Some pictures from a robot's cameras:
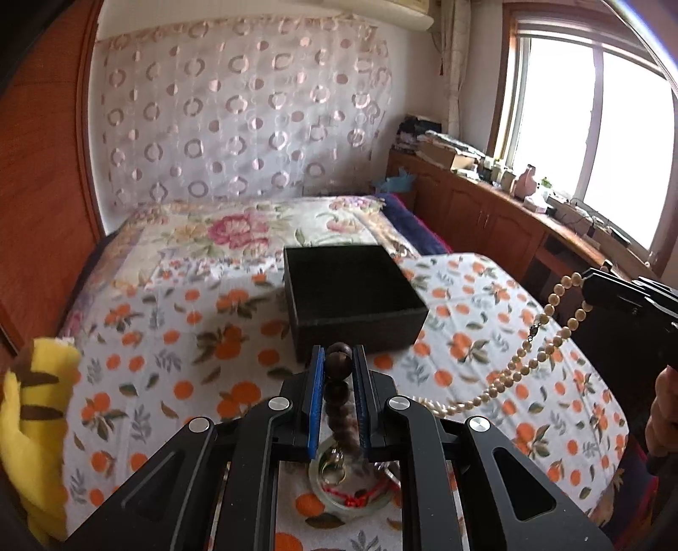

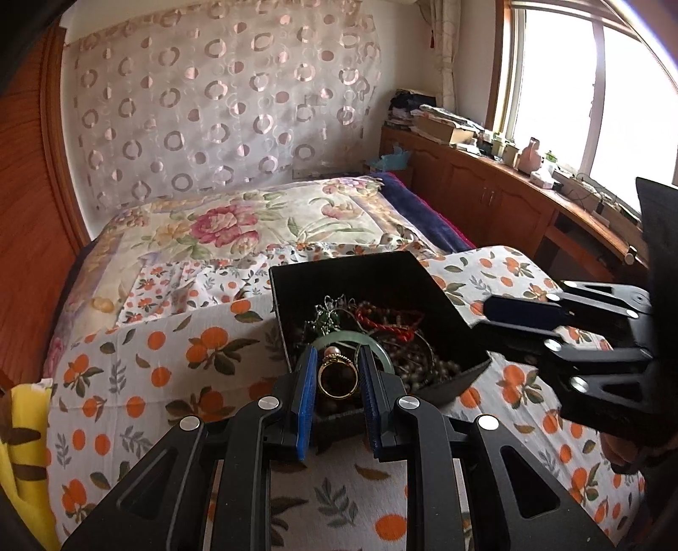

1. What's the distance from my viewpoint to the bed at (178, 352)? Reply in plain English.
Close to 20 cm.
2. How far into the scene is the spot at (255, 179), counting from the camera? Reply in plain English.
Roughly 176 cm.
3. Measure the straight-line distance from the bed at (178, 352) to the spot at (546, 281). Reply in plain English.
Just about 49 cm.
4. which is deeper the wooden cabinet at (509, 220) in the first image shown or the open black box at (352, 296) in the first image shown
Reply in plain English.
The wooden cabinet is farther.
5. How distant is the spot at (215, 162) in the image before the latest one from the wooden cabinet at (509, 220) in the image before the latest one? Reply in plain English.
Around 197 cm, point to point.
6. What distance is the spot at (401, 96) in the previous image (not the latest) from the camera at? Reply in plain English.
Looks like 172 cm.
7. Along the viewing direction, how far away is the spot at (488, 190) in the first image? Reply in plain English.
Its depth is about 126 cm.
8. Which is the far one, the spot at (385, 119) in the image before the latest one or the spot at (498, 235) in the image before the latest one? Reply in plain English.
Probably the spot at (385, 119) in the image before the latest one.
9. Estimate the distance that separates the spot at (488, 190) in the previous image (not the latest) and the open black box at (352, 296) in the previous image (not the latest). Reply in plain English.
About 139 cm apart.
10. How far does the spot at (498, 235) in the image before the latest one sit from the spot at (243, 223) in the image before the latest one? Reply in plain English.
Around 133 cm.
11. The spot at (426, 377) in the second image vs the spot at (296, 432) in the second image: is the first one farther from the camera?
yes
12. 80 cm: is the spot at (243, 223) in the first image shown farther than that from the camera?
yes
